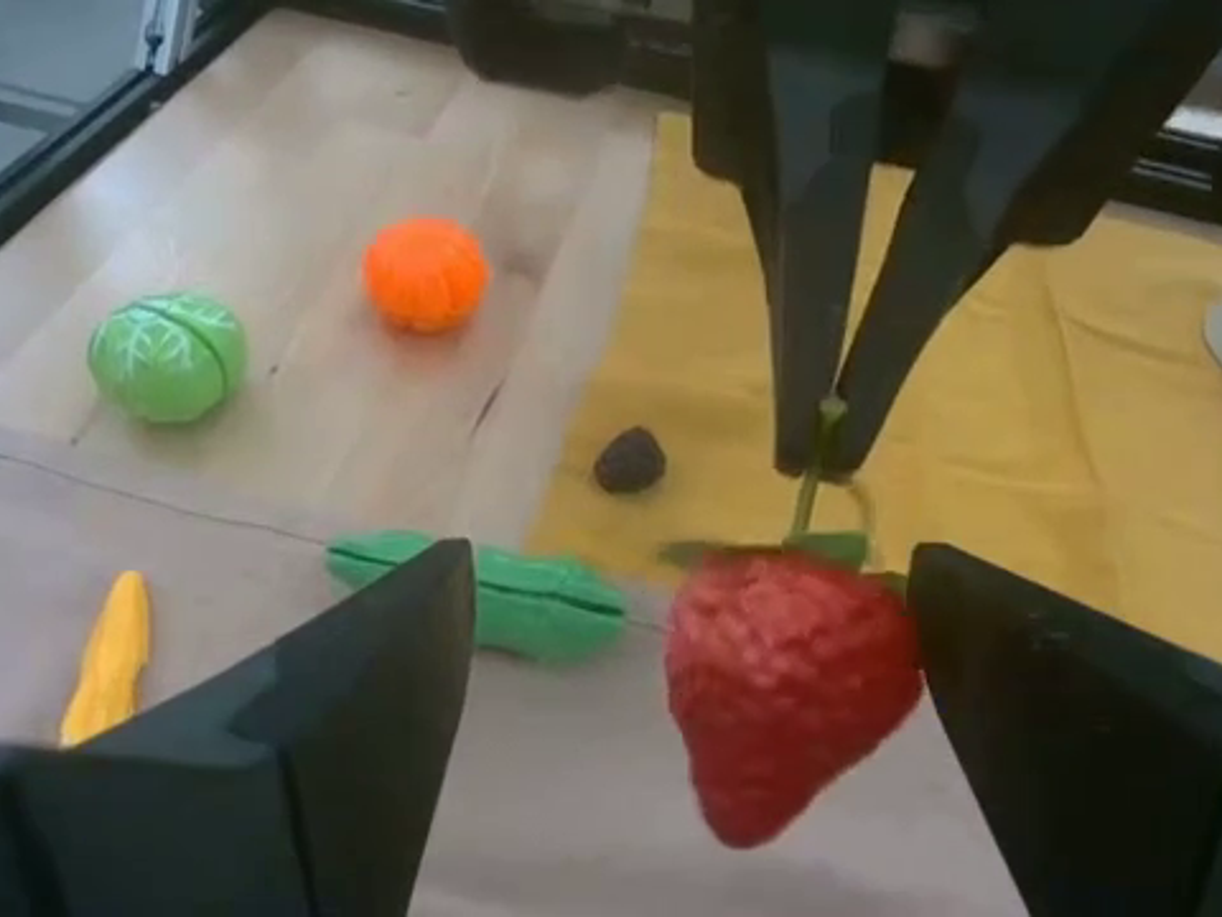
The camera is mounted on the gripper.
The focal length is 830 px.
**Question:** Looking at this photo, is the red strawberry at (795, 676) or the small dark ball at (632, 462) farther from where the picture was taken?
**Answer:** small dark ball

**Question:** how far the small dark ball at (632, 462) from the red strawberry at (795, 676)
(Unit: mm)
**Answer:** 225

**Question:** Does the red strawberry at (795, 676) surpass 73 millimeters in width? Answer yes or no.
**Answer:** no

